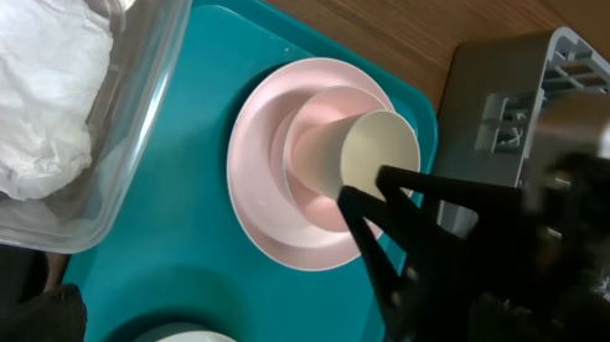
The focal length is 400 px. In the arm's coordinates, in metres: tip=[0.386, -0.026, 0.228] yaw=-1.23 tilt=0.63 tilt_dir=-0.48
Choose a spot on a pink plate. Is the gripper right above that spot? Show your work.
Pink plate: pixel (309, 248)
Going straight down, the gripper lands at: (130, 196)
Offset right in the picture: about 0.153 m
Offset up in the picture: about -0.053 m
Picture right, in the arm's axes = (cos(yaw), sin(yaw)) = (cos(-1.23), sin(-1.23)) = (0.334, -0.942)
Picture up, in the arm's axes = (-sin(yaw), cos(yaw)) = (0.942, 0.334)
Move = offset right * picture right + offset up * picture up = 0.153 * (0.334, -0.942) + (-0.053) * (0.942, 0.334) = (0.001, -0.162) m
Goal = tip + move = (0.386, -0.026) + (0.001, -0.162) = (0.387, -0.188) m
Distance to move = sqrt(0.001^2 + (-0.162)^2) = 0.162 m
Lined up (within 0.02 m)? 0.162 >= 0.02, so no
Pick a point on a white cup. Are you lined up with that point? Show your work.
White cup: pixel (342, 151)
Going straight down, the gripper lands at: (130, 196)
Offset right in the picture: about 0.124 m
Offset up in the picture: about 0.036 m
Picture right, in the arm's axes = (cos(yaw), sin(yaw)) = (cos(-1.23), sin(-1.23)) = (0.334, -0.942)
Picture up, in the arm's axes = (-sin(yaw), cos(yaw)) = (0.942, 0.334)
Move = offset right * picture right + offset up * picture up = 0.124 * (0.334, -0.942) + 0.036 * (0.942, 0.334) = (0.075, -0.105) m
Goal = tip + move = (0.386, -0.026) + (0.075, -0.105) = (0.461, -0.131) m
Distance to move = sqrt(0.075^2 + (-0.105)^2) = 0.129 m
Lined up (within 0.02 m)? 0.129 >= 0.02, so no
